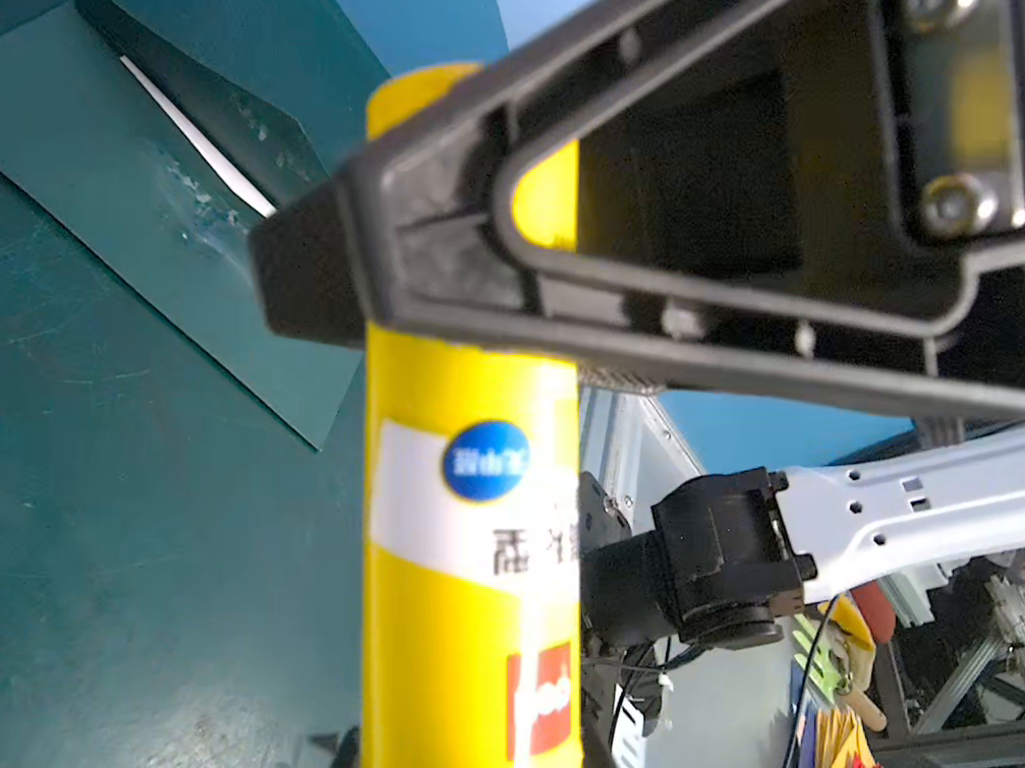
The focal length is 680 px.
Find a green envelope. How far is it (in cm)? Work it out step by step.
Position in the image: (40, 97)
Edge pixels: (110, 269), (259, 98)
Apparent size = √((259 - 110)² + (269 - 98)²) = 227 px
Real size ≈ 11.0 cm
Distance from the camera = focal length · real size / apparent size = 680 · 11.0 / 227 = 33.0 cm
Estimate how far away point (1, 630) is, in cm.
21.7
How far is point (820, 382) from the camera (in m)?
0.077
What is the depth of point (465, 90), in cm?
6.6
